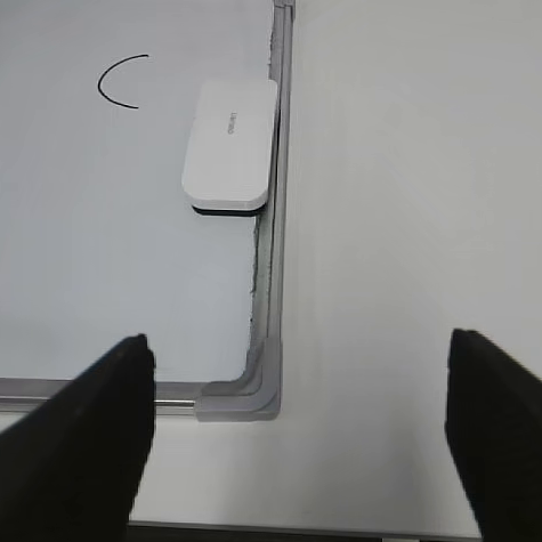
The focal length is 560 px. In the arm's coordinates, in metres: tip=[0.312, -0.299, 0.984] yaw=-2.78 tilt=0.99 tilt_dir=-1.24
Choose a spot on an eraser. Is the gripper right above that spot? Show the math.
Eraser: at (231, 142)
Going straight down, the gripper lands at: (280, 508)
Error right in the picture ~ -0.035 m
Error up in the picture ~ 0.238 m
Picture right, in the arm's axes = (cos(yaw), sin(yaw)) = (cos(-2.78), sin(-2.78)) = (-0.935, -0.354)
Picture up, in the arm's axes = (-sin(yaw), cos(yaw)) = (0.354, -0.935)
Move = error right * picture right + error up * picture up = -0.035 * (-0.935, -0.354) + 0.238 * (0.354, -0.935) = (0.117, -0.210) m
New position = tip + move = (0.312, -0.299) + (0.117, -0.210) = (0.429, -0.509) m
Distance to move = sqrt(0.117**2 + (-0.210)**2) = 0.240 m
Lined up (within 0.02 m)? 0.240 >= 0.02, so no
